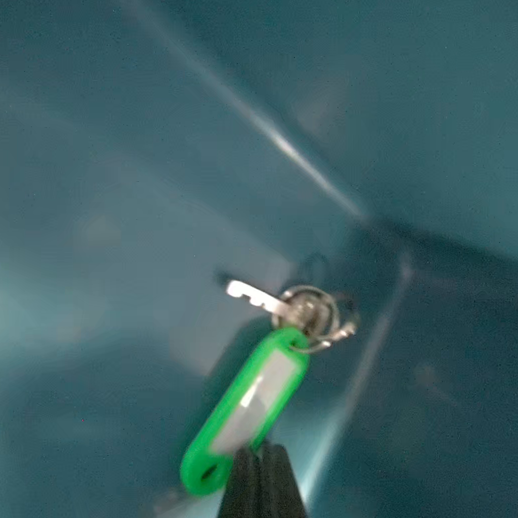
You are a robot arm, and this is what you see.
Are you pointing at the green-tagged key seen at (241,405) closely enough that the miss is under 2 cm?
Yes.

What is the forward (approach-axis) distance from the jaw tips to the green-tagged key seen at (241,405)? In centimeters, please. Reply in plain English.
That'd be 1.4 cm.

